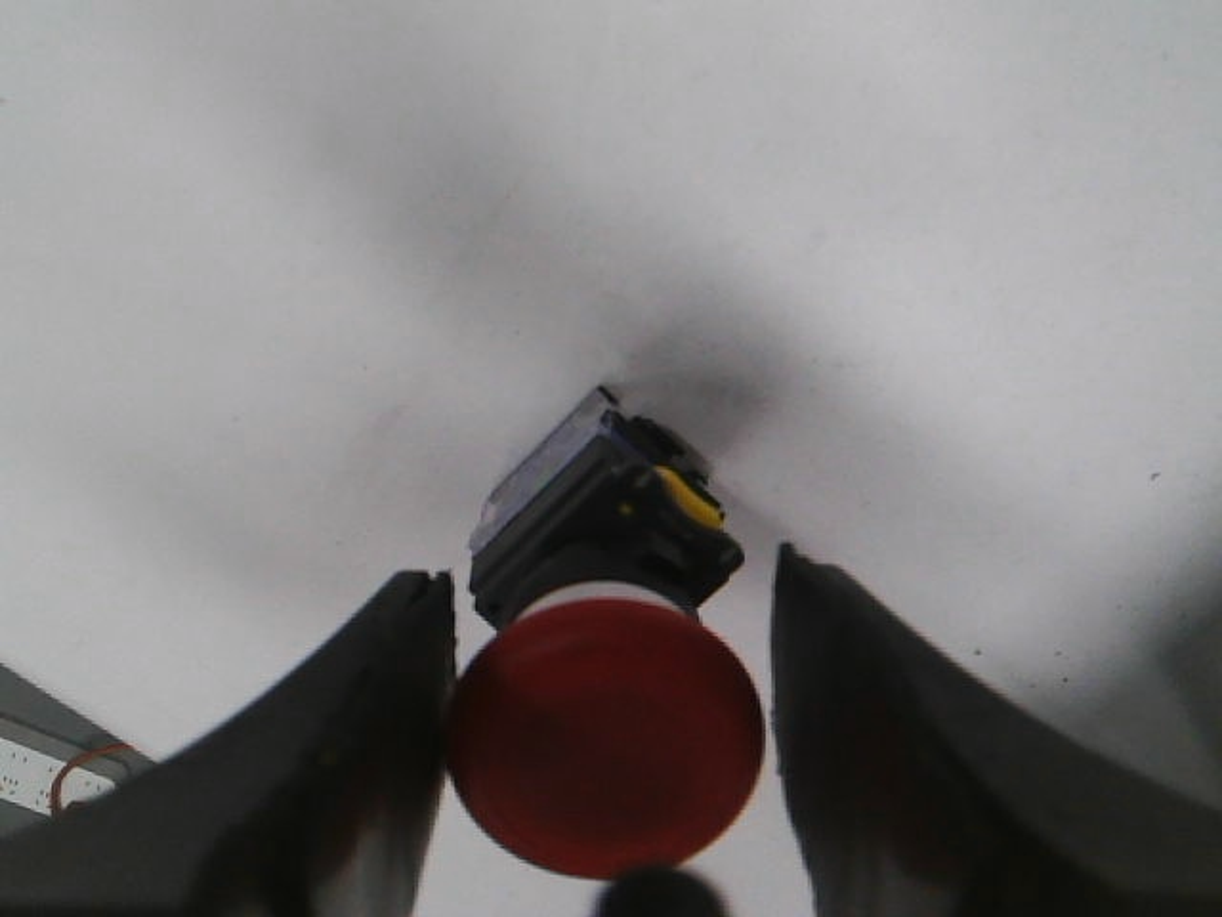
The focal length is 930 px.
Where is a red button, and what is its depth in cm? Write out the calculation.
Pixel: (608, 721)
Opposite edges: (451, 739), (762, 739)
Apparent span = 762 − 451 = 311 px
Physical span ≈ 3.7 cm
Depth = focal length × physical span / apparent span = 930 × 3.7 / 311 = 11.1 cm
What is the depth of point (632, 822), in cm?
11.3
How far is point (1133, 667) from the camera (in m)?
0.199
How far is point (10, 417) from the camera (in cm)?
17.6
